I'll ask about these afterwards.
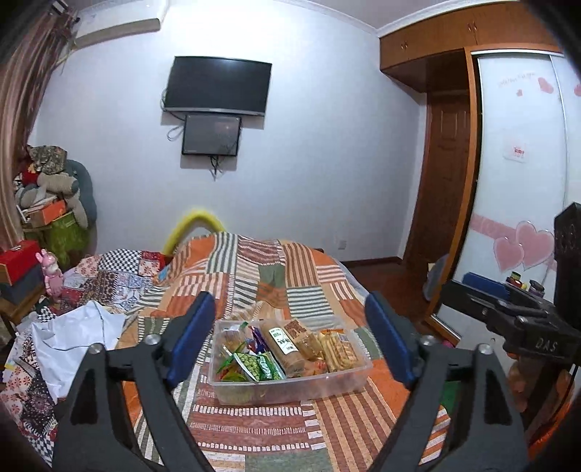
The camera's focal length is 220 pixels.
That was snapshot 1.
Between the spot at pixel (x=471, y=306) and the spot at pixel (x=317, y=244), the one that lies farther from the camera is the spot at pixel (x=317, y=244).
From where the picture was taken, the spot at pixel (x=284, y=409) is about 0.28 metres away.
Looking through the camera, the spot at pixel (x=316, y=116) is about 1.59 metres away.
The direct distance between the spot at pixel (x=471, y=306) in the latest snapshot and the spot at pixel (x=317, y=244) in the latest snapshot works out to 1.90 metres.
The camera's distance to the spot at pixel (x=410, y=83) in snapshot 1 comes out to 1.67 metres.
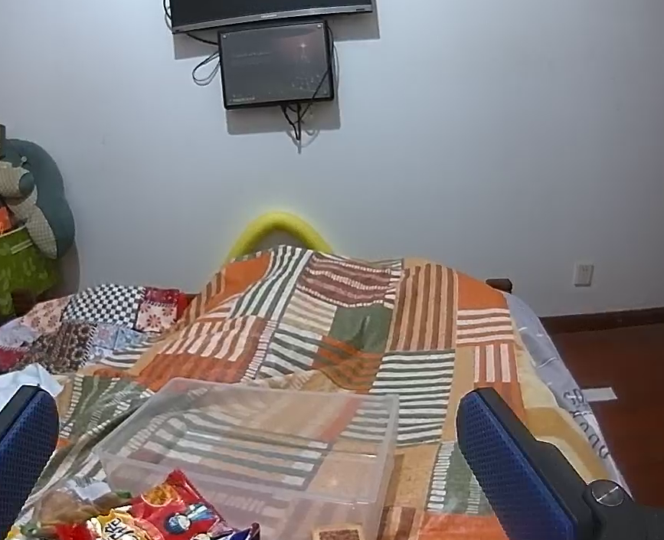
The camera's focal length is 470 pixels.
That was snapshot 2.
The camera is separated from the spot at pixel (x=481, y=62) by 1.56 metres.
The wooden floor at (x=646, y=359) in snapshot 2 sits 1.61 metres from the camera.
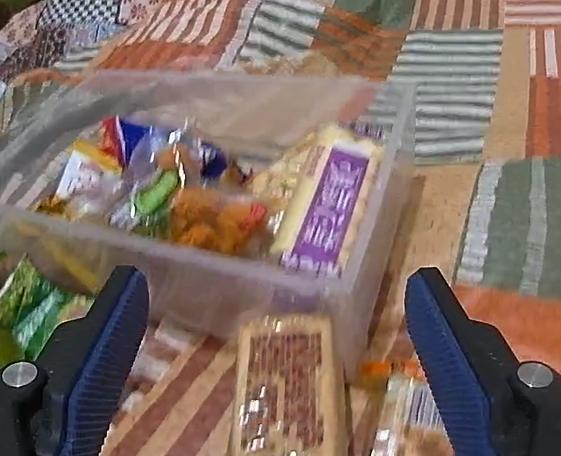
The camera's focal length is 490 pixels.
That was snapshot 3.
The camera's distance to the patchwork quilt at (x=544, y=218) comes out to 0.26 metres.
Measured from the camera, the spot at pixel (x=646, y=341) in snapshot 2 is 1.74 metres away.
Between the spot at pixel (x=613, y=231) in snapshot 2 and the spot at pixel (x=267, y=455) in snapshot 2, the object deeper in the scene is the spot at pixel (x=613, y=231) in snapshot 2.
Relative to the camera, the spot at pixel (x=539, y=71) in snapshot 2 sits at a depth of 1.55 metres.
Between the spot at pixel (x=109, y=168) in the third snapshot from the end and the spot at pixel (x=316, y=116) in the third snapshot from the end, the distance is 1.64 metres.
